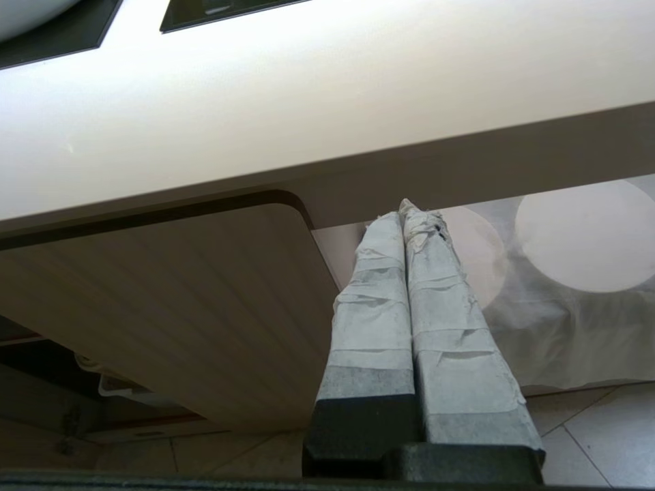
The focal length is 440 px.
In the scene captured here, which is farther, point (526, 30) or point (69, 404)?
point (69, 404)

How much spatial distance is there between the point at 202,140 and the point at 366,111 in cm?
15.2

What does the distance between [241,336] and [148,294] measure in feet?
0.503

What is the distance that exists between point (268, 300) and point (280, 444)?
0.725 m

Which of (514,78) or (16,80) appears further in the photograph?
(16,80)

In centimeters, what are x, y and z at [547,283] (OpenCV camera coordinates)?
(36.1, 6.3, 68.3)

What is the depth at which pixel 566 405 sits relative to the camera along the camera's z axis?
38.63 inches

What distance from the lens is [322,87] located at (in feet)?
1.356

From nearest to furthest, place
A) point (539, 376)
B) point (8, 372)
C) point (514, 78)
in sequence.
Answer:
1. point (514, 78)
2. point (539, 376)
3. point (8, 372)

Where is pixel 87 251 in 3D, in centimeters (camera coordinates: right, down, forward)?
(-23.6, 0.7, 45.4)

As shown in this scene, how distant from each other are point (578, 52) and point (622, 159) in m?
0.104

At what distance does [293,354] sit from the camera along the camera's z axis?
2.257ft

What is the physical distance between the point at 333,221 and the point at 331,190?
0.173ft

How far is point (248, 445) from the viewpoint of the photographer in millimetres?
1139

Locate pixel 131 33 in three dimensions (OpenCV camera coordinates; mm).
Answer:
(-247, -268, 576)

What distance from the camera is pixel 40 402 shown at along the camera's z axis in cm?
106.3

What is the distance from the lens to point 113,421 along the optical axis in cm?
118.1

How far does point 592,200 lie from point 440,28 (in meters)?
0.488

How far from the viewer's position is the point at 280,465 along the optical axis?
3.590 feet

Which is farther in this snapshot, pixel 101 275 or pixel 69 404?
pixel 69 404

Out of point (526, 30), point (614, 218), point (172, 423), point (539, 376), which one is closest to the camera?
point (526, 30)

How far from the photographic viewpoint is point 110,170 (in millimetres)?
419

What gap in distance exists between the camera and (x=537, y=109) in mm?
331
